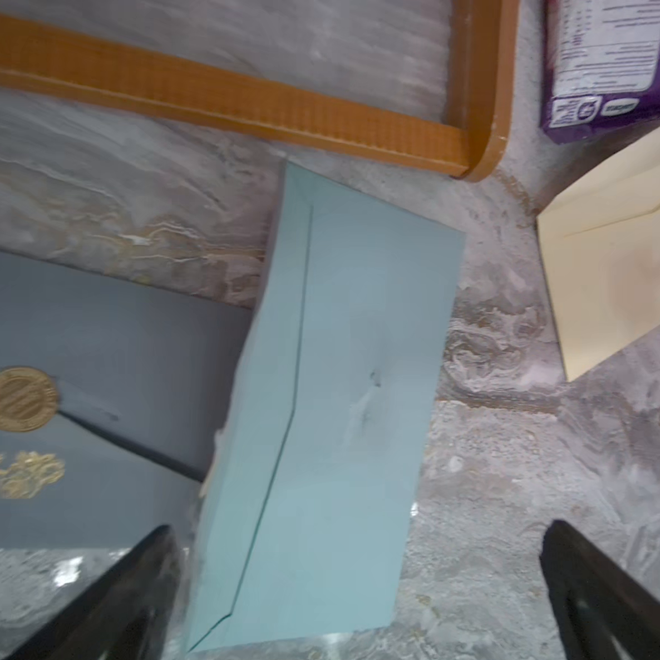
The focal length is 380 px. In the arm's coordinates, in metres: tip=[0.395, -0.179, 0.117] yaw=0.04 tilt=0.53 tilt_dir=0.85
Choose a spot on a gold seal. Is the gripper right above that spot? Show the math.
Gold seal: pixel (20, 395)
Where the gripper would land: (287, 415)
Gap right in the image ≈ -0.105 m
Gap up in the image ≈ 0.021 m
Image right, in the arm's axes = (cos(yaw), sin(yaw)) = (cos(0.04), sin(0.04)) = (0.999, 0.040)
Image up, in the arm's axes = (-sin(yaw), cos(yaw)) = (-0.040, 0.999)
Move = gap right × image right + gap up × image up = -0.105 × (0.999, 0.040) + 0.021 × (-0.040, 0.999) = (-0.106, 0.017) m
Target = tip + move = (0.395, -0.179) + (-0.106, 0.017) = (0.289, -0.162) m
Length of the move = √((-0.106)² + 0.017²) = 0.107 m
Lined up (within 0.02 m)? 0.107 ≥ 0.02, so no
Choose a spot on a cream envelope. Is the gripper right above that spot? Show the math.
Cream envelope: pixel (640, 230)
Where the gripper would land: (287, 415)
Gap right in the image ≈ 0.261 m
Gap up in the image ≈ 0.100 m
Image right, in the arm's axes = (cos(yaw), sin(yaw)) = (cos(0.04), sin(0.04)) = (0.999, 0.040)
Image up, in the arm's axes = (-sin(yaw), cos(yaw)) = (-0.040, 0.999)
Move = gap right × image right + gap up × image up = 0.261 × (0.999, 0.040) + 0.100 × (-0.040, 0.999) = (0.257, 0.110) m
Target = tip + move = (0.395, -0.179) + (0.257, 0.110) = (0.652, -0.069) m
Length of the move = √(0.257² + 0.110²) = 0.280 m
Lined up (within 0.02 m)? 0.280 ≥ 0.02, so no
